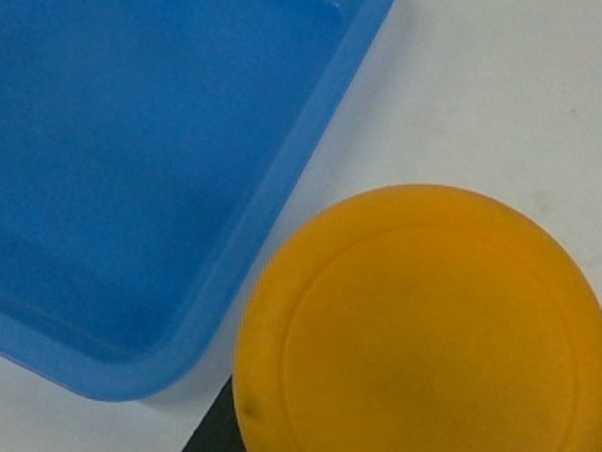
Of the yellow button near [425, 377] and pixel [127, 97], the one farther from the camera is pixel [127, 97].
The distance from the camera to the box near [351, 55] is 33.2 centimeters.
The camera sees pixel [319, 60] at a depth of 36.6 centimeters.
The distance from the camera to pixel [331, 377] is 6.9 centimeters.
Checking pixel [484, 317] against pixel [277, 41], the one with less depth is pixel [484, 317].
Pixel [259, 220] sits 29.2 centimeters from the camera.
